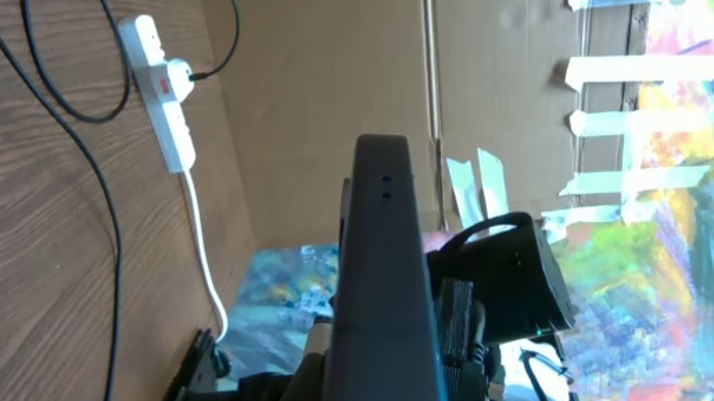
Which has the larger distance to the camera, pixel (31, 337) or pixel (171, 0)?
pixel (171, 0)

I'd like to know how much farther pixel (653, 178) is than pixel (25, 398) from where the camera is. Use meters. Roughly is fine.
roughly 0.72 m

Is pixel (104, 387) at less than 1 m from the camera? True or false?
true

How much distance separates the camera from pixel (645, 367), in meters? Roughly is fine.
roughly 1.26 m

depth from camera for pixel (551, 194)
Use meters. Roughly is fine.
roughly 1.05 m

Next, the distance between pixel (104, 387) and pixel (551, 194). Use meters. Roughly is fine.
roughly 0.96 m

